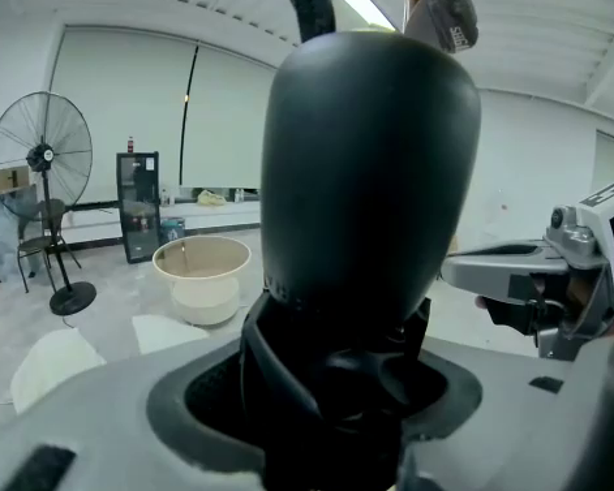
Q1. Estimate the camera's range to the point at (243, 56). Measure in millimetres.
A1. 2083 millimetres

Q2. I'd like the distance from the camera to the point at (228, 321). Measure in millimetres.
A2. 1286 millimetres

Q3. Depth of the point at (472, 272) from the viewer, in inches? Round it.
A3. 5 inches

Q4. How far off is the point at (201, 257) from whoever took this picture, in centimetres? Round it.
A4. 145 centimetres

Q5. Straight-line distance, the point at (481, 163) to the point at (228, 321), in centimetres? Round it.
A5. 352 centimetres

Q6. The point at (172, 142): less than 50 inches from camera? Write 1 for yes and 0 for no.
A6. 0

